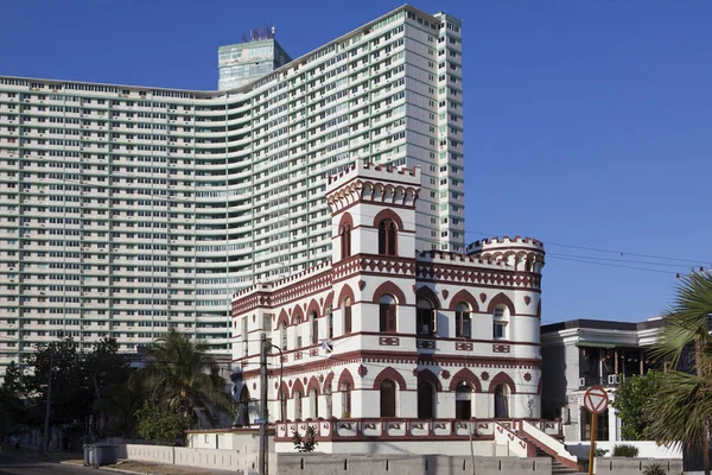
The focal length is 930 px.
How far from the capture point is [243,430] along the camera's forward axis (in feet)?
189

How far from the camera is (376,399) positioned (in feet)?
170

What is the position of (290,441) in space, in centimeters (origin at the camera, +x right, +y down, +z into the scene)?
(-378, 1167, 5312)

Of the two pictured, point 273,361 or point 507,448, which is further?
point 273,361

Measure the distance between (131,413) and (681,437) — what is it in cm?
5939

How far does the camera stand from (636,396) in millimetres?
54938

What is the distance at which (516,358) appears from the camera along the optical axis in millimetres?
57844

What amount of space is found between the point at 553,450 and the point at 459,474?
874 centimetres

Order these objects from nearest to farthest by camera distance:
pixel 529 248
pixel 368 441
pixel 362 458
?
pixel 362 458, pixel 368 441, pixel 529 248

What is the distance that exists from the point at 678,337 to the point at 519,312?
134 ft

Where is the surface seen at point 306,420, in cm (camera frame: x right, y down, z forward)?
(-275, 1025, 5178)

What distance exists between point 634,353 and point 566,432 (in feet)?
25.5

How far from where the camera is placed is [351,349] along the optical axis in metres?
52.9

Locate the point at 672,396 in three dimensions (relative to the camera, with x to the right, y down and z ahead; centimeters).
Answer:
(602, 301, 1762)

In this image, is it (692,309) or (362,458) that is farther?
(362,458)

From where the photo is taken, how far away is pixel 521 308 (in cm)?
5878

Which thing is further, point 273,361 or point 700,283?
point 273,361

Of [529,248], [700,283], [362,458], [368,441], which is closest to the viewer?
[700,283]

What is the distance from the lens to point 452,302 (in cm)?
5653

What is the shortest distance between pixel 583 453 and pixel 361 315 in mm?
16710

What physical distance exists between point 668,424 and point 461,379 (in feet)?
126

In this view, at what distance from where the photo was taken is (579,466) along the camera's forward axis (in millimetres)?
51062

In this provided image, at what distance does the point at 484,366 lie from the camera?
56.8 m
